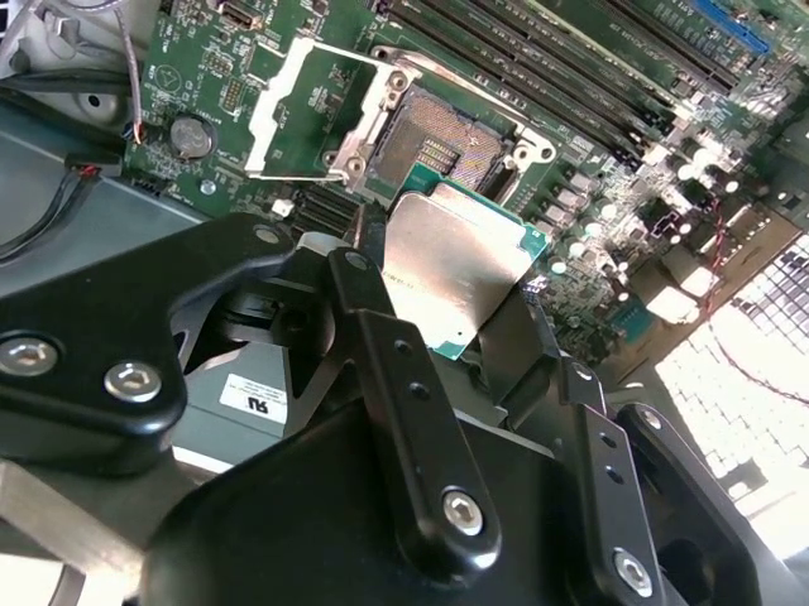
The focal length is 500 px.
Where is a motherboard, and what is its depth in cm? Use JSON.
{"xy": [571, 142], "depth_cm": 24.9}
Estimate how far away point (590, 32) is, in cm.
22.0
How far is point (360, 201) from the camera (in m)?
0.27
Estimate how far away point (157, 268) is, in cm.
8.1
